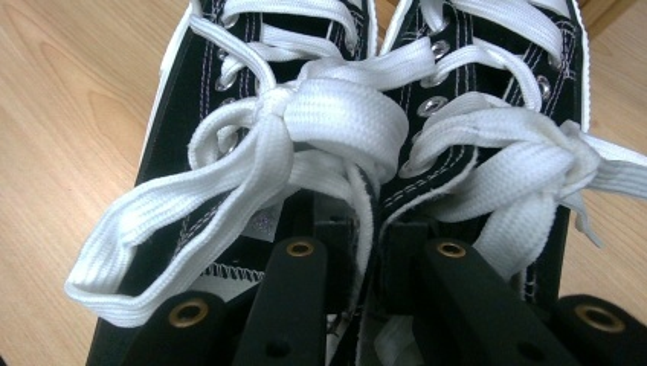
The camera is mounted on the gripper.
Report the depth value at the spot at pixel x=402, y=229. approximately 8.1 centimeters
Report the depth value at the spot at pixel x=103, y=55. approximately 23.6 centimeters
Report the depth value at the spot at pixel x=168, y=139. approximately 12.8 centimeters
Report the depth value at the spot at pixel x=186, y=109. approximately 13.2 centimeters
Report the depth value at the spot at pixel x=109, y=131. approximately 21.8 centimeters
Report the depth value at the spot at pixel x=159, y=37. approximately 24.1 centimeters
